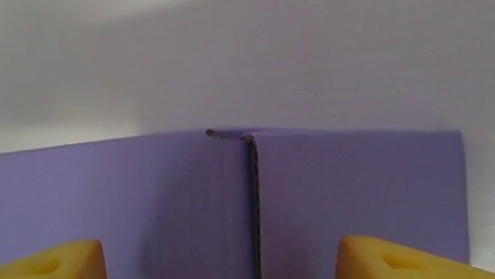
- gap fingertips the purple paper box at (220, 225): 1.2 cm
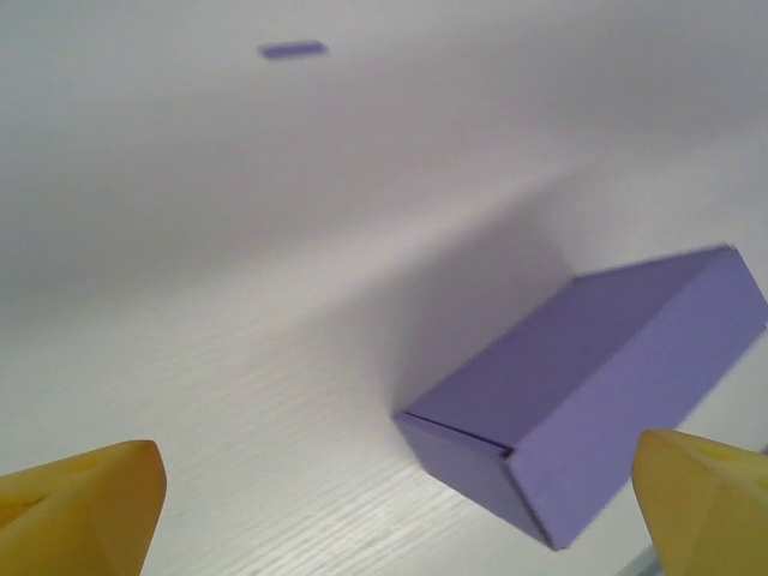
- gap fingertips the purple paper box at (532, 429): 9.3 cm
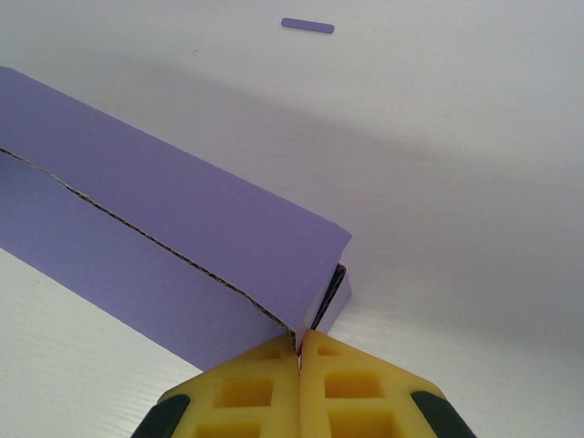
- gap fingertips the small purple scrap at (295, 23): 21.6 cm
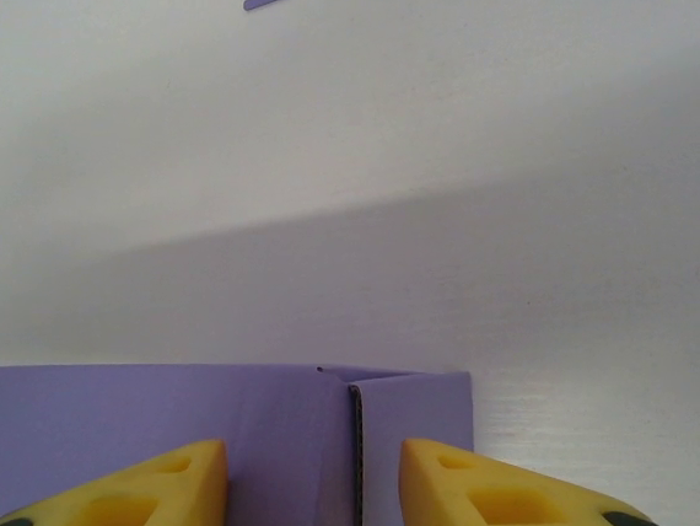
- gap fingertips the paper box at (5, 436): 10.0 cm
